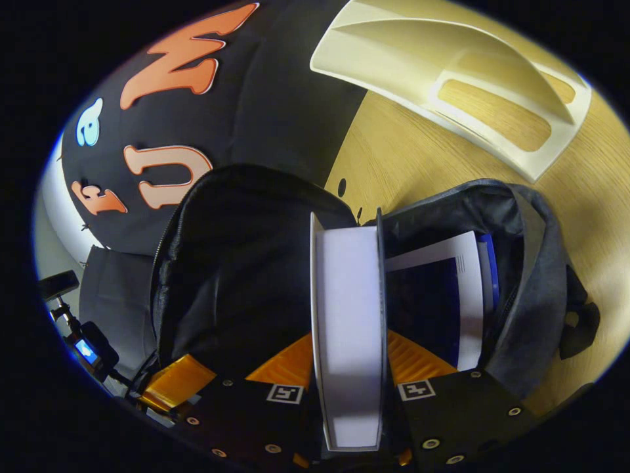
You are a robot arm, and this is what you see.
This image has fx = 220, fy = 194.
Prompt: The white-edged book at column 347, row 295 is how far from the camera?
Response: 0.110 meters

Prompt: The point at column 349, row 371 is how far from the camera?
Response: 0.093 meters

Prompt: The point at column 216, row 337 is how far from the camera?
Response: 0.121 meters

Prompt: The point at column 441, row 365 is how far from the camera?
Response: 0.072 meters

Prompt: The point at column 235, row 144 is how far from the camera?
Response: 0.486 meters

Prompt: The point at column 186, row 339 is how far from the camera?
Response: 0.109 meters

